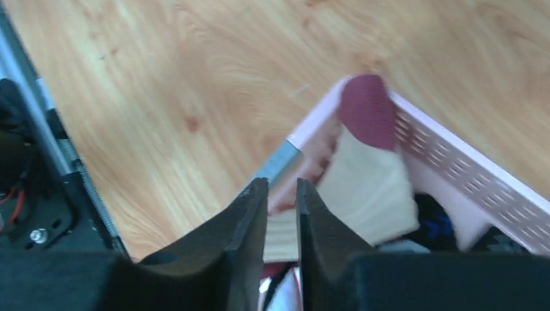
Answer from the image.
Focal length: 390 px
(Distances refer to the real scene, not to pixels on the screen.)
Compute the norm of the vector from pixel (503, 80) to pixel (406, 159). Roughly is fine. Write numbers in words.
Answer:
Ninety-nine millimetres.
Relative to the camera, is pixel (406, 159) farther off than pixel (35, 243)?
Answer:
No.
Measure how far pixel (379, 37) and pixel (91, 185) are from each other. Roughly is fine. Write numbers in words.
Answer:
Three hundred twelve millimetres.
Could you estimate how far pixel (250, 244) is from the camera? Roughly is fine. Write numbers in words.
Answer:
One hundred seven millimetres.
